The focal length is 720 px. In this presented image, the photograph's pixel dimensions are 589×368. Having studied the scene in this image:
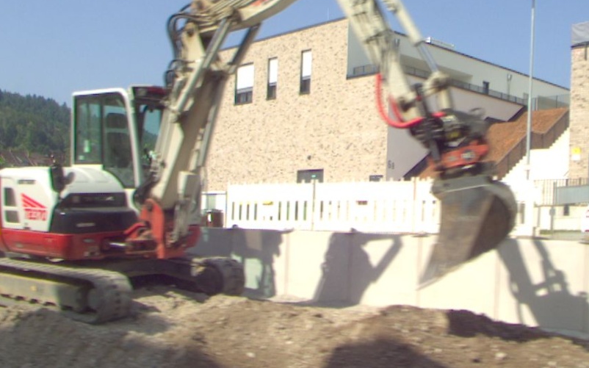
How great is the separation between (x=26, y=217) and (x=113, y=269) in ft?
3.64

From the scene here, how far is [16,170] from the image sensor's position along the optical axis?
8.69 meters

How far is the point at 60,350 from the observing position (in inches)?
283

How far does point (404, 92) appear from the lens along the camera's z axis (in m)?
6.69

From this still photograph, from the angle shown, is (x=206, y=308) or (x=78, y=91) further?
(x=78, y=91)

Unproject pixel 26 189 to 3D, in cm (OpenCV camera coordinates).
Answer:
(-305, 8, 847)

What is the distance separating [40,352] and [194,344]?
176 centimetres

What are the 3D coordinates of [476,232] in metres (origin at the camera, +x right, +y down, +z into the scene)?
(1.55, 0.40, 6.03)

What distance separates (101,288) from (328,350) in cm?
258

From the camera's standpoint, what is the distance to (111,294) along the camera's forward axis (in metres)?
7.55

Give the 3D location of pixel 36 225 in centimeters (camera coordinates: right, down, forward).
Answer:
(-290, 46, 834)

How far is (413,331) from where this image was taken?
20.6 ft

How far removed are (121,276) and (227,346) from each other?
1.63 meters

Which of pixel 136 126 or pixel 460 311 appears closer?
pixel 460 311

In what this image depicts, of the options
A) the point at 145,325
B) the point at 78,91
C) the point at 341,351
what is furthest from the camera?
the point at 78,91

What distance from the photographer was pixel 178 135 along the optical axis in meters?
8.09

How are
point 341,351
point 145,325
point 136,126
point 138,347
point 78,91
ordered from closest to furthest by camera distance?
point 341,351, point 138,347, point 145,325, point 136,126, point 78,91

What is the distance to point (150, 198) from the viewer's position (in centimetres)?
859

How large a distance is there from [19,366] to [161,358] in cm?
162

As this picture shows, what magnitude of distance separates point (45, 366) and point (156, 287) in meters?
1.99

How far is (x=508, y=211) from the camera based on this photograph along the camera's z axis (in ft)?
19.8

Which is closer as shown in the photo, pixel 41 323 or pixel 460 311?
pixel 460 311

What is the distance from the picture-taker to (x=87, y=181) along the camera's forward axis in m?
8.55
